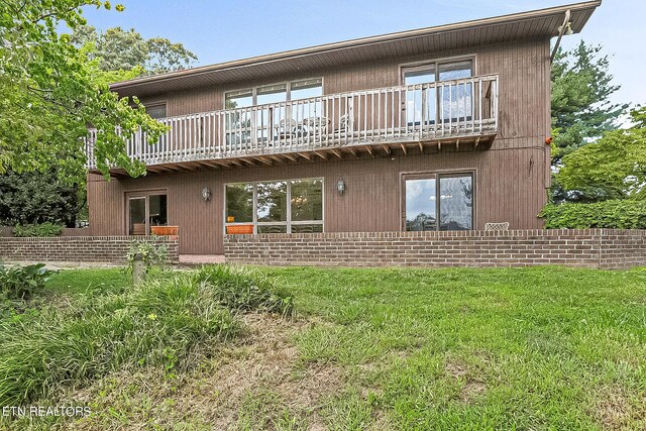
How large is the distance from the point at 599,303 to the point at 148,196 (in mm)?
11154

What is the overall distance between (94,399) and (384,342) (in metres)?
2.02

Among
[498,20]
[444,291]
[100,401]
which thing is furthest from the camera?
[498,20]

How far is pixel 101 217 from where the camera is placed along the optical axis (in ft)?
38.0

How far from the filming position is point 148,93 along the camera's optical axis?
36.8ft

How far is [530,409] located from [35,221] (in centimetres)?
1510

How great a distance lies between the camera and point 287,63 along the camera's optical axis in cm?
931

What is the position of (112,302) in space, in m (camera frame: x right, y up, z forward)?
(-1.92, -0.79, 3.33)

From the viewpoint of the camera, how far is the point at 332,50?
872 centimetres

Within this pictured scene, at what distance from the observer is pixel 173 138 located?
32.7 ft

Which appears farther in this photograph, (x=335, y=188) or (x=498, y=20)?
(x=335, y=188)

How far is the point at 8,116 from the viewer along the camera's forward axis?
4.71 m

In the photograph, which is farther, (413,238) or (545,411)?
(413,238)

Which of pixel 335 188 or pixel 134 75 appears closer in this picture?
pixel 335 188

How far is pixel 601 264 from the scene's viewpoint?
607 cm

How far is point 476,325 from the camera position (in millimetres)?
3039

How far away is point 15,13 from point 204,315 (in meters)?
3.86

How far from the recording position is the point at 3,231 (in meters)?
11.2

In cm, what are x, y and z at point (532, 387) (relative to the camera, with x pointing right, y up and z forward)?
(121, -99, 211)

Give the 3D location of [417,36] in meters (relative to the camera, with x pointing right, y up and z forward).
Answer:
(2.09, 3.96, 8.09)

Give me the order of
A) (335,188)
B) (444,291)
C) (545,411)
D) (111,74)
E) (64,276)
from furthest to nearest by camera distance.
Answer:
1. (111,74)
2. (335,188)
3. (64,276)
4. (444,291)
5. (545,411)

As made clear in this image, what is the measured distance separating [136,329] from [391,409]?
2.00 metres

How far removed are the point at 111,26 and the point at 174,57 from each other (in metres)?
4.45
